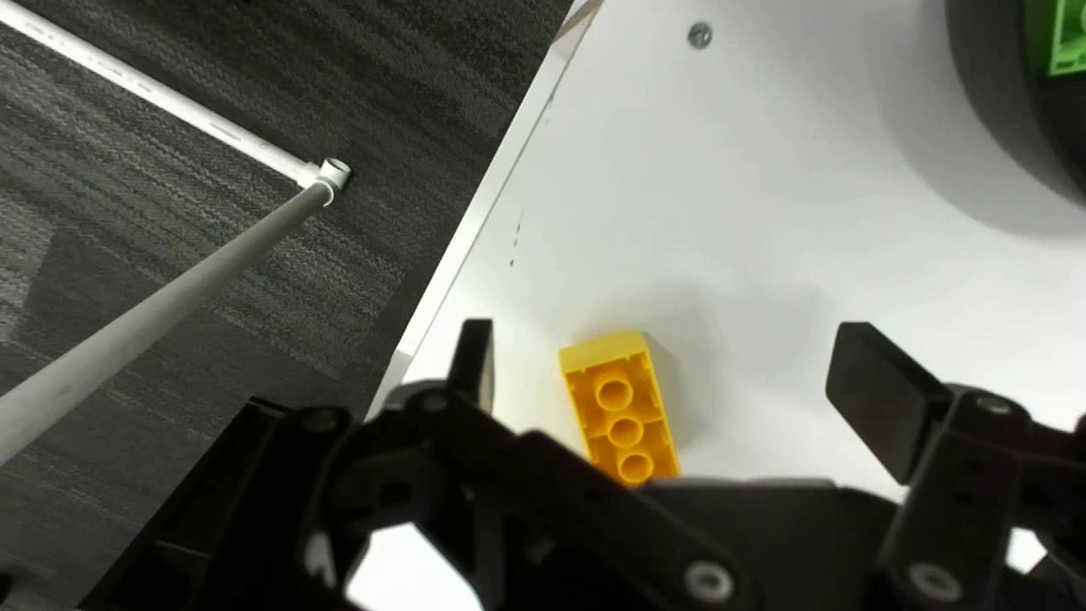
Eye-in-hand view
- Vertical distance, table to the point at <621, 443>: 2.5 cm
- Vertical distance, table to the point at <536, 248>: 0.0 cm
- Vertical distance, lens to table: 21.7 cm
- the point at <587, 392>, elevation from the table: 1.9 cm
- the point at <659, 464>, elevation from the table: 2.1 cm
